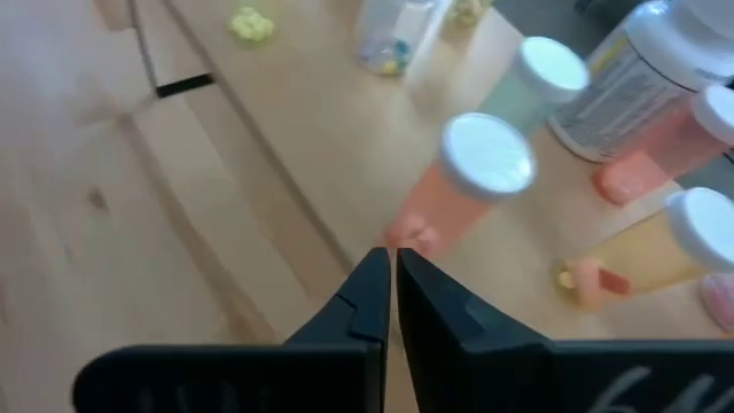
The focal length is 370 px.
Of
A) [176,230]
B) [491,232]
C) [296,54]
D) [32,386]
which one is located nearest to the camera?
[491,232]

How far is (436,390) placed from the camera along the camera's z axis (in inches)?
2.83

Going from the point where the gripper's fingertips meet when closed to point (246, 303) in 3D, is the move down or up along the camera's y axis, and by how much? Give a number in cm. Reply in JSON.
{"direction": "down", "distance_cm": 5.1}

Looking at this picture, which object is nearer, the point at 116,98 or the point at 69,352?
the point at 69,352

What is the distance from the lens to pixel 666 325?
0.164 metres

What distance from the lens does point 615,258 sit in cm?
13.9

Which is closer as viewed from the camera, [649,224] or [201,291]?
[649,224]

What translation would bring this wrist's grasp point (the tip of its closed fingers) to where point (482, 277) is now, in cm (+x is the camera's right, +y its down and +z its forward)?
(3.7, 1.1, 4.2)

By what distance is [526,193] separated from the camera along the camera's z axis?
0.180 meters

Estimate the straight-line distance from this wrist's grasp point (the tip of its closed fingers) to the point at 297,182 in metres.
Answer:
0.062

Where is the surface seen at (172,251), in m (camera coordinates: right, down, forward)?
(-0.137, 0.034, 0.265)

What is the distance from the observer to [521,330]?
0.062 meters

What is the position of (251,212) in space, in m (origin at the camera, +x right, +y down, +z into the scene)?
(-0.089, 0.006, 0.294)

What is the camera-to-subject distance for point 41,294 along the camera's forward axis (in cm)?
23.3

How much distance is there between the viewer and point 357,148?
16.6 centimetres

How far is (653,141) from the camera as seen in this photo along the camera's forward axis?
0.168m

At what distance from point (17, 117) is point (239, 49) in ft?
0.759

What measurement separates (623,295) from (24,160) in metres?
0.378

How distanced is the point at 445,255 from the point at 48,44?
0.385 metres

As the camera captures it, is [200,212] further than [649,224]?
Yes

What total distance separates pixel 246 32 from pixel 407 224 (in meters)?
0.125

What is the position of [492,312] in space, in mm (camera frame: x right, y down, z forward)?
(24, 20, 68)

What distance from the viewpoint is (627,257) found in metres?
0.133

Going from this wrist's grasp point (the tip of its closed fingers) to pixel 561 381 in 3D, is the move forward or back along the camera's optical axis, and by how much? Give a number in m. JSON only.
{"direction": "back", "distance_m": 0.074}

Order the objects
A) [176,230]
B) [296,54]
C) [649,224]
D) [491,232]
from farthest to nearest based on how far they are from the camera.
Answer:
[176,230]
[296,54]
[491,232]
[649,224]

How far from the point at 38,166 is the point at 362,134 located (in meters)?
0.257

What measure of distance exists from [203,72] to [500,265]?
1.047ft
